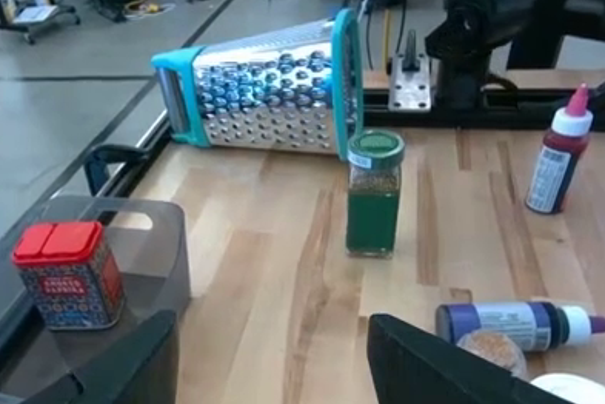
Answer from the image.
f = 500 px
To drag a cursor across this photo from the green-lidded jar to the red bottle at (565, 139), which way would you move the mouse, left or right?
A: right B: left
A
If you covered the half of the photo that does show the red box at (62, 255), which half would stay visible, left or right?
A: left B: right
B
Which side, left or right, should the arm veer to deliberately nudge the red box at (62, 255)?
A: right B: left
B
If you read the photo like a line of English text, does the red bottle at (565, 139) come after or before the middle?
A: after B: before
A
